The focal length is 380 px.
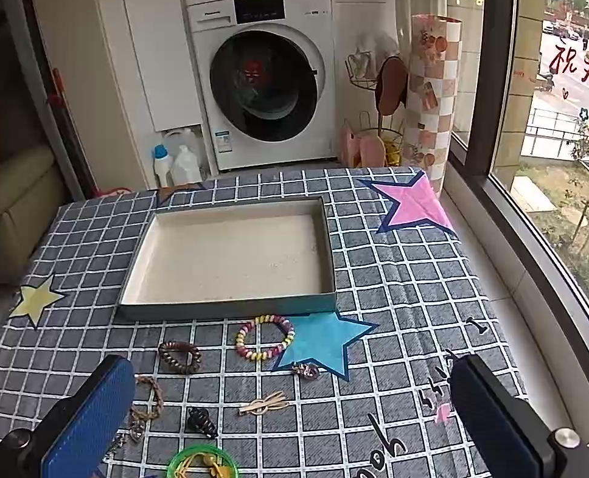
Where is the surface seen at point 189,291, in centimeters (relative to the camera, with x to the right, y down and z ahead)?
(-14.6, 7.3, 50.5)

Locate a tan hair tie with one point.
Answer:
(264,405)

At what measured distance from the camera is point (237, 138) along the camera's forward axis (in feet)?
5.440

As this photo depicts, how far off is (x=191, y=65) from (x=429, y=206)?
4.146ft

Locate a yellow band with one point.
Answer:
(203, 477)

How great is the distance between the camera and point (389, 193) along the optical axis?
0.649m

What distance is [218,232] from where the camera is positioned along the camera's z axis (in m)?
0.599

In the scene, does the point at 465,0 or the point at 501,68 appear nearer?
the point at 501,68

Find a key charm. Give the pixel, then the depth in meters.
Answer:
(150, 399), 0.383 meters

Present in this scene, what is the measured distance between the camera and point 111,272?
1.816ft

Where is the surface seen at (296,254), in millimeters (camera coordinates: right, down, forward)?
(2, 23, 545)

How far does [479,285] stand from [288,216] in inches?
12.59

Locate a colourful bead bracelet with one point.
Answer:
(264, 336)

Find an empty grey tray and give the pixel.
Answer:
(142, 267)

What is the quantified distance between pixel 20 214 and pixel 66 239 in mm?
760

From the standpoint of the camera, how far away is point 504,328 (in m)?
1.051

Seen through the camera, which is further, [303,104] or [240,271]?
[303,104]

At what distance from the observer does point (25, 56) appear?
1.019 m

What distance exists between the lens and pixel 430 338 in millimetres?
419

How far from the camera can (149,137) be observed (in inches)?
60.33

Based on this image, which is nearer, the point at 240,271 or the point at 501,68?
the point at 240,271

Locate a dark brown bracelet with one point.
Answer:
[180, 356]

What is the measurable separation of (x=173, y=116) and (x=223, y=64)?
0.358 meters
